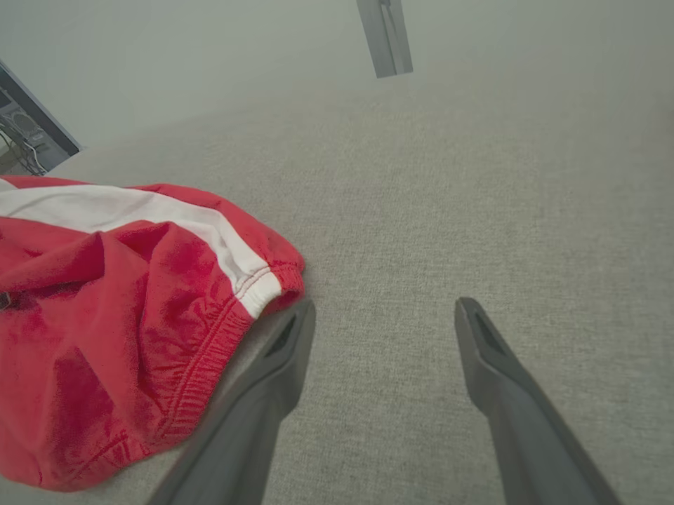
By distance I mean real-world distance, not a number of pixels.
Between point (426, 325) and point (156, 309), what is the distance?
0.119m

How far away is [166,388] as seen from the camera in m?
0.155

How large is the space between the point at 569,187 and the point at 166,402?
0.219m

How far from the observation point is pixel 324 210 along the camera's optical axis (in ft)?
0.747

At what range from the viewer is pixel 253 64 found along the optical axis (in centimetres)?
70.1

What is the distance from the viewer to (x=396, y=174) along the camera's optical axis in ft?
0.748

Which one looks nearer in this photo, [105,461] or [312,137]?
[105,461]

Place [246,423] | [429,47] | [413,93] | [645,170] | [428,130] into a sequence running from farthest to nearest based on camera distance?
[429,47] → [413,93] → [428,130] → [645,170] → [246,423]

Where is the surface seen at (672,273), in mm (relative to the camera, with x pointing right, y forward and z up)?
(135, 121, -8)

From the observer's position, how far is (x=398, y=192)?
8.42 inches

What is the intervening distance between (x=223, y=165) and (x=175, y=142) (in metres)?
0.143

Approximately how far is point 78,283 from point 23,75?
101.5cm

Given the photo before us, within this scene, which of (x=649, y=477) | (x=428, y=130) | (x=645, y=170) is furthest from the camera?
(x=428, y=130)

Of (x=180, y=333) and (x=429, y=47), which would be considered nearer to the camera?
(x=180, y=333)

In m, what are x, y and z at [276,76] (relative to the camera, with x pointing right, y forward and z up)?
(-0.122, 0.705, 0.353)

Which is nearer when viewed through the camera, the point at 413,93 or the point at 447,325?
the point at 447,325

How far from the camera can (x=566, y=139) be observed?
197mm

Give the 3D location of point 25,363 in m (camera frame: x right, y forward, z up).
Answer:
(-0.158, 0.188, -0.057)

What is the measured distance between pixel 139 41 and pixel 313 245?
2.579ft

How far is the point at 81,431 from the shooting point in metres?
0.161

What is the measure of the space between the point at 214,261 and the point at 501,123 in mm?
208

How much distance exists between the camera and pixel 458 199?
19.2 centimetres

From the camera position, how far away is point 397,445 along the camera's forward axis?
0.125 m
